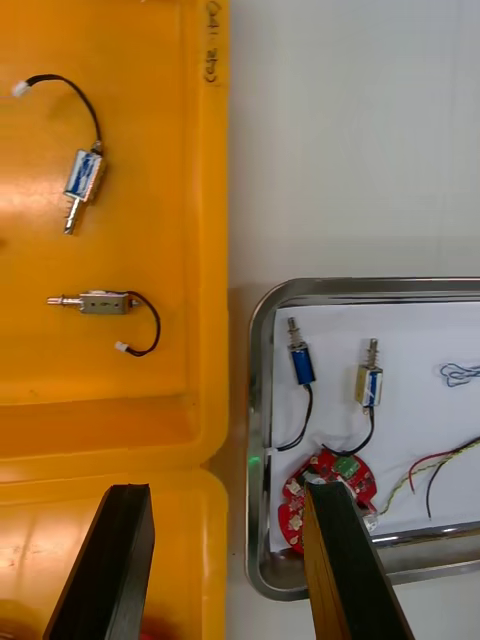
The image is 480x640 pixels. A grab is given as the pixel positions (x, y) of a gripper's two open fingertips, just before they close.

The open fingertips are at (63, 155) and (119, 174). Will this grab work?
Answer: Yes

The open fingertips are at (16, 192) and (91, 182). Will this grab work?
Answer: No

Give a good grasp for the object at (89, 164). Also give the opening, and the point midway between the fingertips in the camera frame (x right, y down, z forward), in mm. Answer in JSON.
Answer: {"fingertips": [[51, 184], [110, 207]], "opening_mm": 39, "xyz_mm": [-97, -75, 256]}

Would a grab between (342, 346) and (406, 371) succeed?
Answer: No

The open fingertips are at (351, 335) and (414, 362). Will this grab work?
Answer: No

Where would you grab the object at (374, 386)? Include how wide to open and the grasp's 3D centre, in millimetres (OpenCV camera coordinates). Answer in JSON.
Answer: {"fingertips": [[345, 377], [386, 379]], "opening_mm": 37, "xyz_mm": [110, 55, 317]}

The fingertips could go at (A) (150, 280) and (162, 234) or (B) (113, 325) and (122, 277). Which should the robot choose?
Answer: B

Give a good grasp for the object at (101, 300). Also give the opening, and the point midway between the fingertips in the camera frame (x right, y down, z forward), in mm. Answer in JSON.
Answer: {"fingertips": [[103, 328], [112, 273]], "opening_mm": 39, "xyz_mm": [-84, -6, 270]}

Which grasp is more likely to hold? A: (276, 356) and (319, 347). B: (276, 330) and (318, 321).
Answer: A

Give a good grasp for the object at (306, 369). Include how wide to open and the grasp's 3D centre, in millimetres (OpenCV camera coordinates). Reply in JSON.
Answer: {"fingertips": [[274, 356], [321, 347]], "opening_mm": 38, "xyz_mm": [52, 32, 302]}

